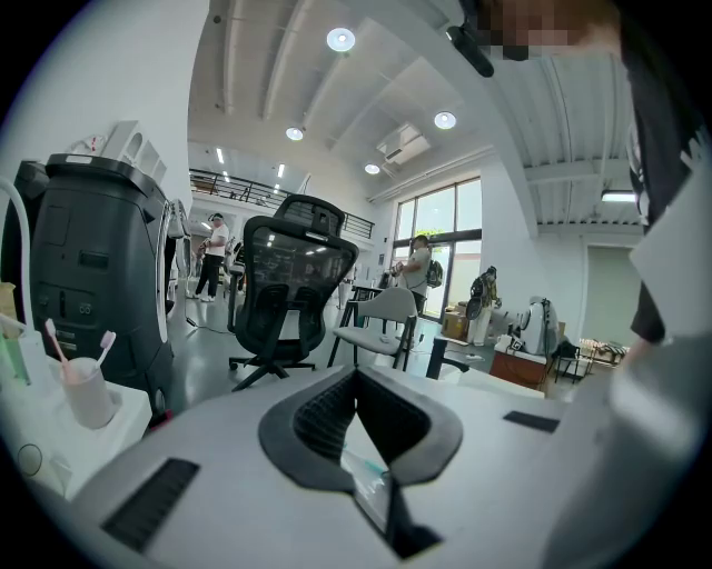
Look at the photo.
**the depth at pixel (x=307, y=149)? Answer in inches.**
It's 178.6 inches away.

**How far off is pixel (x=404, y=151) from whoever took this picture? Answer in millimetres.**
4091 millimetres, roughly.

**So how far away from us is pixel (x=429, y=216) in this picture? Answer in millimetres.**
Maybe 4907 millimetres.

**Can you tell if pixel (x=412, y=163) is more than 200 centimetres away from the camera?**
Yes.

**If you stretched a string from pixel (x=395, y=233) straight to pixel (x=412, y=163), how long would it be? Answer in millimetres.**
My estimate is 2496 millimetres.

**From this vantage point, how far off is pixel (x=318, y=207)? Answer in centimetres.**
The depth is 62.8 centimetres.

